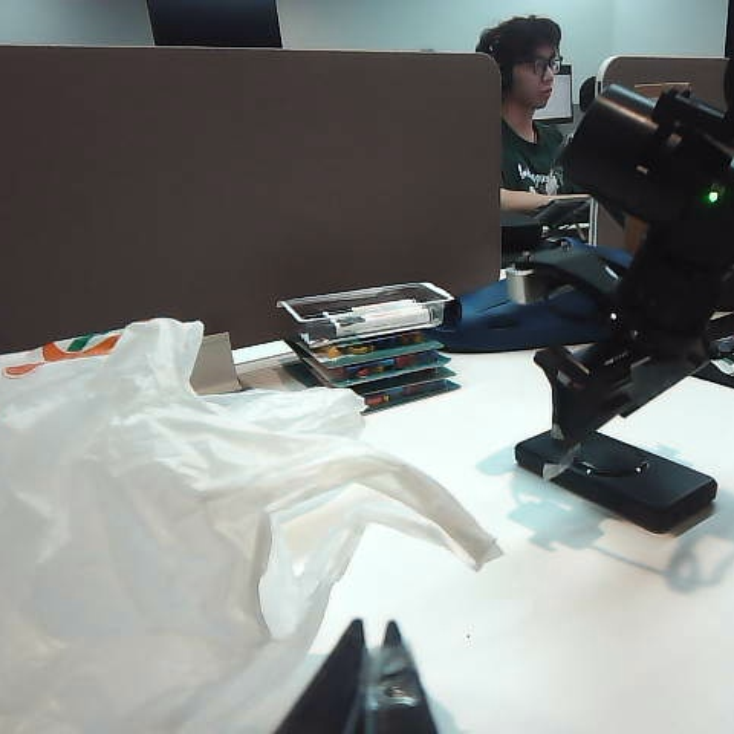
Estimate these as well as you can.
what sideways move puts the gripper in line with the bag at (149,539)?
Left by 97 mm.

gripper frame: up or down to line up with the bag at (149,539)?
Down.

